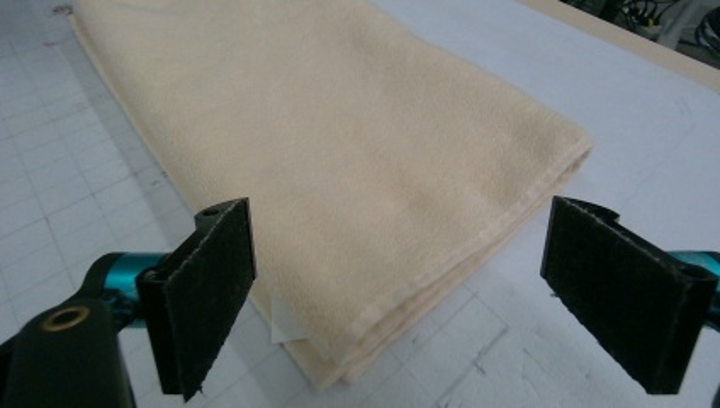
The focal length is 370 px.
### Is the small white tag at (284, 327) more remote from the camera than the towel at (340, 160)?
No.

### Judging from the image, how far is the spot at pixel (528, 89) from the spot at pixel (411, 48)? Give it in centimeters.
10.2

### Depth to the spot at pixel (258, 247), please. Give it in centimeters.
15.2

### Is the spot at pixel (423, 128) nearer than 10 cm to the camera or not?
No.

